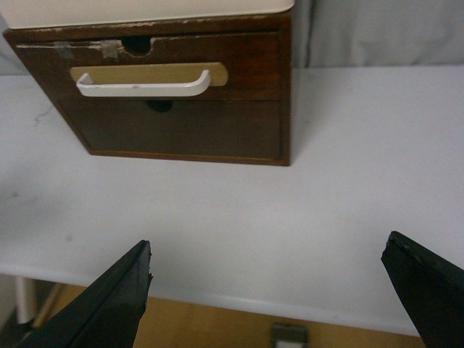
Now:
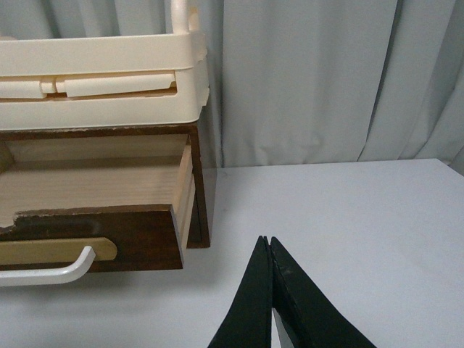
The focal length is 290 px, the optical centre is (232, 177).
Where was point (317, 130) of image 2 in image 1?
[448, 15]
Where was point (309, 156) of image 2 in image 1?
[425, 54]
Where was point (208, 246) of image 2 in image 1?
[288, 163]
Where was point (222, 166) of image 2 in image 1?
[307, 66]
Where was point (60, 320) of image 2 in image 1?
[145, 224]
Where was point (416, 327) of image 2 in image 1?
out of view
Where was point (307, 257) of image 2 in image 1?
[405, 187]
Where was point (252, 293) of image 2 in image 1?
on the gripper
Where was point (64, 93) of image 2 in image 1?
out of view
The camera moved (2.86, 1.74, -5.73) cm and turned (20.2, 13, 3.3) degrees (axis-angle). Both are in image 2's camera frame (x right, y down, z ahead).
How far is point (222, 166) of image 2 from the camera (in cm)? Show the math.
Match in image 1: (307, 66)
Lens distortion: small
Corrected for the turn = (307, 66) rotated by (-20.2, -13, -3.3) degrees = (233, 173)
Parallax in x = 233 - 222 = 11 px
Pixels from centre = 233 - 232 = 1 px
Depth = (focal length × move right - pixels from centre × move ahead) / parallax = (290 × 2.86 - 1 × (-5.73)) / 11 = (829.4 - (-5.73)) / 11 = 835.13 / 11 = 75.9 cm
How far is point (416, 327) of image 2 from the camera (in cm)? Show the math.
Match in image 1: out of view, so can't triangulate
Estimated depth ≈ 36.7 cm
